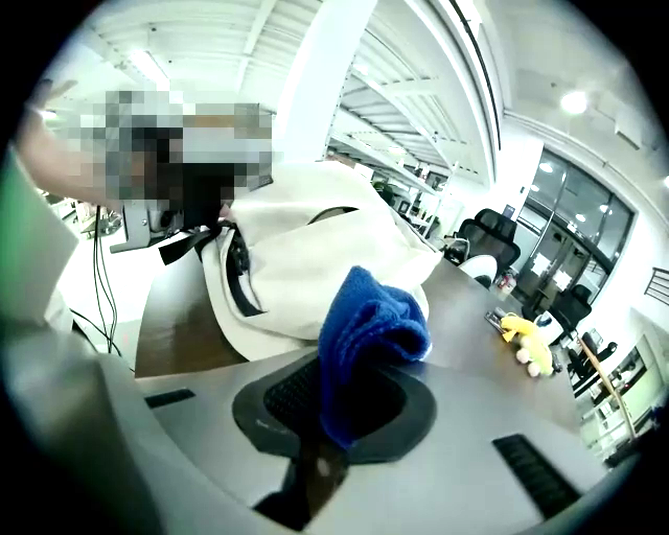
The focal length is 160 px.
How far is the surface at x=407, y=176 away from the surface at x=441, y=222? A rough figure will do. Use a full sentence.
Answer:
Measured point to point, the surface at x=407, y=176 and the surface at x=441, y=222 are 4152 millimetres apart.
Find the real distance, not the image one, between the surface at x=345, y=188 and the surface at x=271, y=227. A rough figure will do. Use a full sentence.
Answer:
The segment joining the surface at x=345, y=188 and the surface at x=271, y=227 has a length of 152 millimetres.
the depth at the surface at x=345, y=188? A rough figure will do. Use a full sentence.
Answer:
The estimated depth of the surface at x=345, y=188 from the camera is 261 millimetres.
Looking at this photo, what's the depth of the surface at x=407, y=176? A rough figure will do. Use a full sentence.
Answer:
The distance from the camera to the surface at x=407, y=176 is 1258 millimetres.
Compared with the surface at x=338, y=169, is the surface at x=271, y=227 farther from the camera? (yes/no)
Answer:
no
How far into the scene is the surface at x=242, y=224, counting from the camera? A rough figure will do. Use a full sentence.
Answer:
Looking through the camera, the surface at x=242, y=224 is about 189 millimetres away.
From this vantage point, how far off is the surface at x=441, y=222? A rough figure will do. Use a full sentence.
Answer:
The surface at x=441, y=222 sits 4403 millimetres from the camera.
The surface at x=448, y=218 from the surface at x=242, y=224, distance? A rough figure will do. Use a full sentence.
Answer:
From the surface at x=448, y=218 to the surface at x=242, y=224 it is 5626 millimetres.
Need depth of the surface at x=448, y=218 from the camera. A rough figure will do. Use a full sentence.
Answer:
The surface at x=448, y=218 is at a depth of 4244 millimetres.
